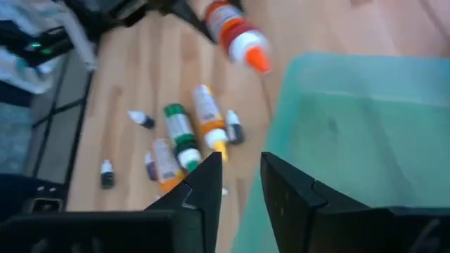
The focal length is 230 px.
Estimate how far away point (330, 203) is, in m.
0.06
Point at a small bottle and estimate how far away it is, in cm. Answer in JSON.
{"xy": [211, 121], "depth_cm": 30.7}
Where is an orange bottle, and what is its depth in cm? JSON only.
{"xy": [241, 39], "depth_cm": 17.8}
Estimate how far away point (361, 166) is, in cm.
24.5
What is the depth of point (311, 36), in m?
0.33
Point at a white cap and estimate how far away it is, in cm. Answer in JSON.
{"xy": [216, 135], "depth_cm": 30.0}
